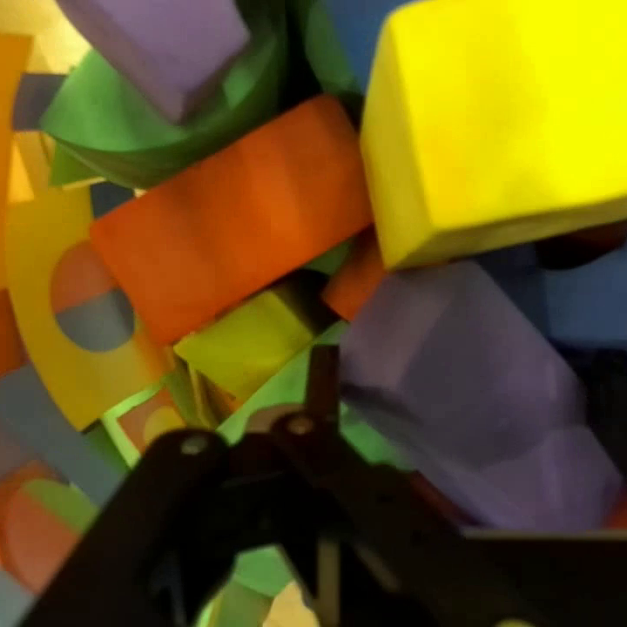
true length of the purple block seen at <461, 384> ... 0.080 m
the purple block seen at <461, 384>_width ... 0.046 m
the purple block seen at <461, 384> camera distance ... 0.152 m
